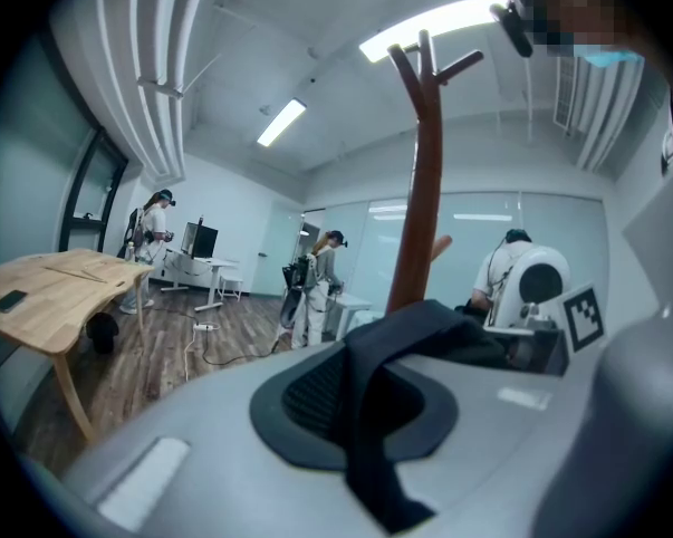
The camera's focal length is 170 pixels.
The depth of point x=373, y=115 is 2.10 metres.
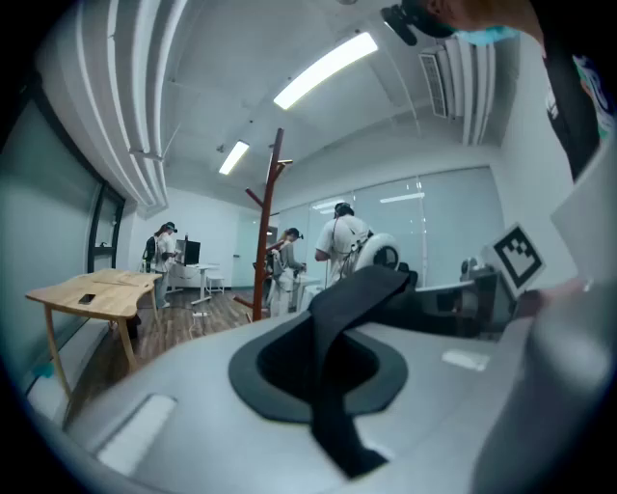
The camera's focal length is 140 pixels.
The depth of point x=250, y=258 is 4.62 metres.
